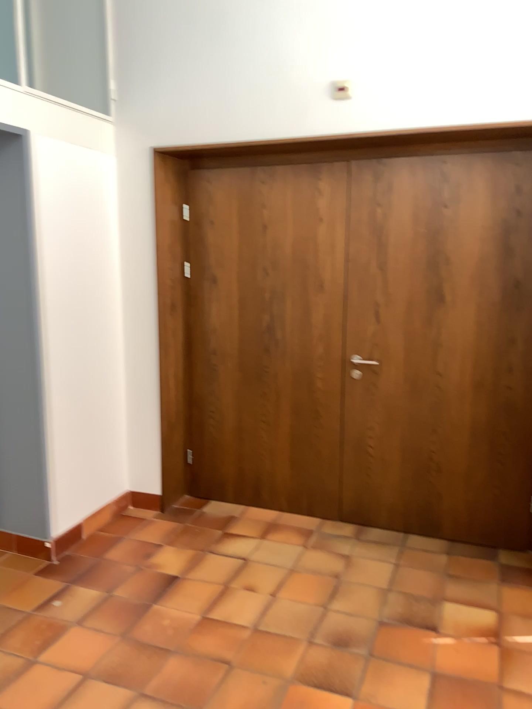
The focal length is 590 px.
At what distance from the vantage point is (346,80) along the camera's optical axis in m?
2.92

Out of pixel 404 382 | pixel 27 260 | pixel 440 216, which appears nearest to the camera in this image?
pixel 27 260

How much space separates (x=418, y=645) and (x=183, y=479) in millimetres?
1910

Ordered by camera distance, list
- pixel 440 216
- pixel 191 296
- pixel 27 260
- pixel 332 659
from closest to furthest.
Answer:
1. pixel 332 659
2. pixel 27 260
3. pixel 440 216
4. pixel 191 296

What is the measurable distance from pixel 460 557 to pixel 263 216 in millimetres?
2188

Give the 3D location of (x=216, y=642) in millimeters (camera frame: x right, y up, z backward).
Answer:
(-202, -1229, -2439)

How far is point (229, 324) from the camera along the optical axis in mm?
3627

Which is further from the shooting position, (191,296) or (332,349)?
(191,296)

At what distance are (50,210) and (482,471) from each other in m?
2.69

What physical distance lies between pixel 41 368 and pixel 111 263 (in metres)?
0.87

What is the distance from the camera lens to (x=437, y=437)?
3287mm

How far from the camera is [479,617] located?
2.61 meters

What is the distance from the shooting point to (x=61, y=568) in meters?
3.00

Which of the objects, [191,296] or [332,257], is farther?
[191,296]

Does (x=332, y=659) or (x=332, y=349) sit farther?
(x=332, y=349)

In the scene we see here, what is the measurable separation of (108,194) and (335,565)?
8.04ft

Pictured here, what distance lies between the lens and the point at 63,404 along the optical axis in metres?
3.19

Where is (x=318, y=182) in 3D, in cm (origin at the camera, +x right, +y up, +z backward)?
(30, 92, -330)

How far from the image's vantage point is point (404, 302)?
324cm

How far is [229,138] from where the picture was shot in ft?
10.4

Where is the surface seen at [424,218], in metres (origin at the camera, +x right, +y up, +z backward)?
(0.85, 0.68, -3.14)

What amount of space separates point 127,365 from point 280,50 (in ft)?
6.53

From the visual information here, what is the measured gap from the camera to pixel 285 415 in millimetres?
3592
